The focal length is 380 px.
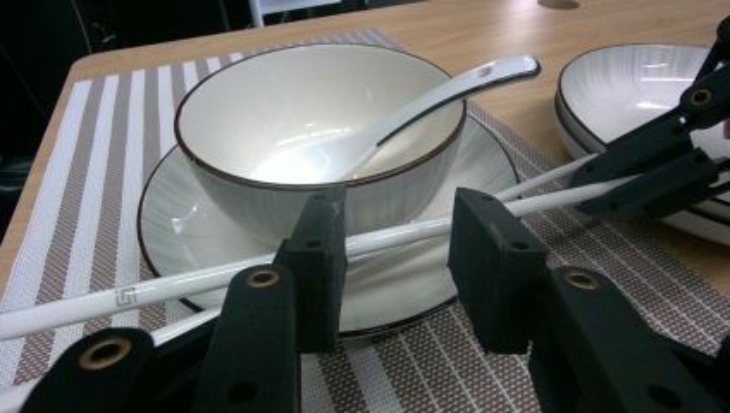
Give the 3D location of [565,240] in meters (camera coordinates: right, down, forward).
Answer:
(0.102, 0.017, 0.189)

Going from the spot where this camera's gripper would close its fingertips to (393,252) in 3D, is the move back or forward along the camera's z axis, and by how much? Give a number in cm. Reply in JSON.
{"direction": "forward", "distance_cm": 6.3}

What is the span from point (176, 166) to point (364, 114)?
103 mm

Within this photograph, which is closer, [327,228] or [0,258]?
[327,228]

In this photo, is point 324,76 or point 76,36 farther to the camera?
point 76,36

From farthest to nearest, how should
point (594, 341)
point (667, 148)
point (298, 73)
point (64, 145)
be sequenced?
1. point (64, 145)
2. point (298, 73)
3. point (667, 148)
4. point (594, 341)

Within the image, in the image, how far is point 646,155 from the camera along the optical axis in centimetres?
12.6

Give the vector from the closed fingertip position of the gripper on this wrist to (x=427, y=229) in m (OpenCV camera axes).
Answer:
(0.010, -0.001, 0.002)

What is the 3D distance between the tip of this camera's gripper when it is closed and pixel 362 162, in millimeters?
56

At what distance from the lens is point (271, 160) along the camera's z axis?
7.31 inches

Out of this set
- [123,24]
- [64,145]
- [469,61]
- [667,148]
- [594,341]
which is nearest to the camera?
[594,341]

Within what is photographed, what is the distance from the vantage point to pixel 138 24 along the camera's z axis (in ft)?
5.113

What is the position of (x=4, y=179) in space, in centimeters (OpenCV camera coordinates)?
(-109.8, -8.4, 113.0)

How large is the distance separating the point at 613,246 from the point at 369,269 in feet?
0.404

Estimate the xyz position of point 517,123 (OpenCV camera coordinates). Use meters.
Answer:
(0.110, -0.061, 0.269)

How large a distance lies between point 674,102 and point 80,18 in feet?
4.410

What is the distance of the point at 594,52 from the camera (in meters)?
0.251

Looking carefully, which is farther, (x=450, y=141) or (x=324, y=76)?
(x=324, y=76)

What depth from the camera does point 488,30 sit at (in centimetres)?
40.6

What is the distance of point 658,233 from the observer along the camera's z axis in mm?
191

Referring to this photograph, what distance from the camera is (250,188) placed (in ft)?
0.373

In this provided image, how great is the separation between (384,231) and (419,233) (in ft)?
0.035

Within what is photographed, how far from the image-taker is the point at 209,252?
17.4 centimetres

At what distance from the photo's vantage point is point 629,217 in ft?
0.442

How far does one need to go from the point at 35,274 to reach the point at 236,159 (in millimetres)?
119

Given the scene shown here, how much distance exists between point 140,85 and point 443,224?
33.1 cm

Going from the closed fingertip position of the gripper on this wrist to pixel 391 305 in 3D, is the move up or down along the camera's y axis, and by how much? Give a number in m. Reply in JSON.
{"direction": "down", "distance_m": 0.031}
